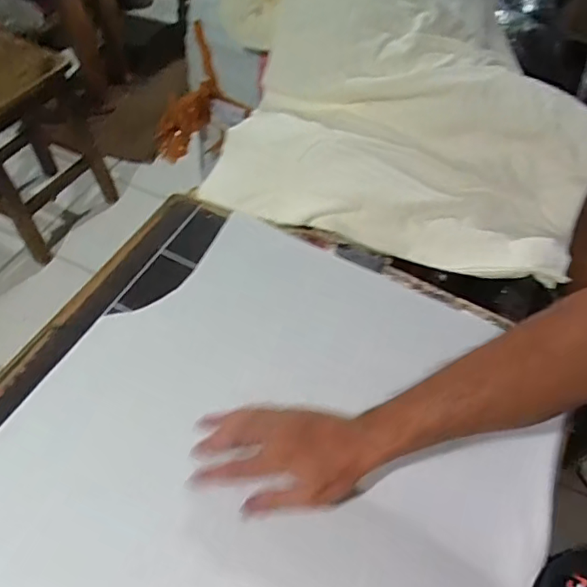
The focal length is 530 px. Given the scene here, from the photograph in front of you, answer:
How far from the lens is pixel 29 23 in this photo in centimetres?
217.3

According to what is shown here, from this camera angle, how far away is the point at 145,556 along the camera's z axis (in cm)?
53.0

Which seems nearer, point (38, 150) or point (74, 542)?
point (74, 542)

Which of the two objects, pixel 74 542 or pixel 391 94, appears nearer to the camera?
pixel 74 542

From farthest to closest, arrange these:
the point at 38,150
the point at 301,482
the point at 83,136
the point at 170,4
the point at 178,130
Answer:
the point at 170,4 > the point at 38,150 > the point at 83,136 > the point at 178,130 > the point at 301,482

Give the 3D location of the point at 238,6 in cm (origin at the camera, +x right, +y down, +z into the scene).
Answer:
(-9.8, -51.7, 94.7)

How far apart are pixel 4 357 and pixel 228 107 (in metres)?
0.948

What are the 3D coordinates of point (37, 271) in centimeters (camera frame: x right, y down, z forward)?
(-81.7, -7.0, 168.0)

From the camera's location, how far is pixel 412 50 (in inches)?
34.03

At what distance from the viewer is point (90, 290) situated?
66.1 centimetres

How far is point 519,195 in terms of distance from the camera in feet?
2.687

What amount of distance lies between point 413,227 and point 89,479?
1.869 ft

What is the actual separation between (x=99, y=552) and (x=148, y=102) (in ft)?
5.842

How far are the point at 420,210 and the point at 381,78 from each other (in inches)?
9.21

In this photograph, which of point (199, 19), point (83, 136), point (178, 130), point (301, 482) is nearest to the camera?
point (301, 482)

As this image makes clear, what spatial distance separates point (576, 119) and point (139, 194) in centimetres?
143.9

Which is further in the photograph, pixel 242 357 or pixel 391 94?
pixel 391 94

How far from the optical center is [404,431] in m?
0.474

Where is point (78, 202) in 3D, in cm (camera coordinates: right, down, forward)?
(-79.2, -33.4, 194.0)

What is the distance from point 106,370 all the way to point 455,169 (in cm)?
60.0

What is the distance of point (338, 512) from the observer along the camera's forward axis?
0.539m

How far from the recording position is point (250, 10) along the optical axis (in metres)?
0.933

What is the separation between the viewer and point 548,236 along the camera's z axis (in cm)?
81.6
